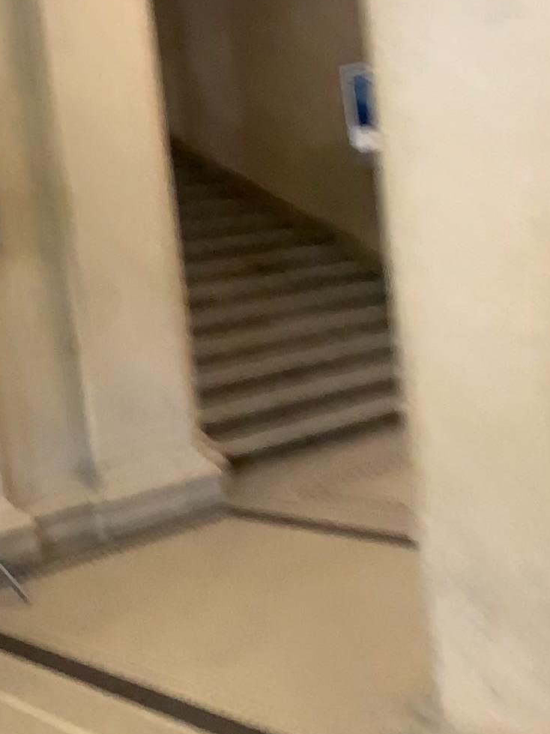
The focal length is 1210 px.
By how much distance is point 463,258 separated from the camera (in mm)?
2289

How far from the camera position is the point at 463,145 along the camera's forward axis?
224cm

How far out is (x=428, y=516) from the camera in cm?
246

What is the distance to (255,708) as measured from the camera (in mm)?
3511

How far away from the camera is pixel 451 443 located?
238cm
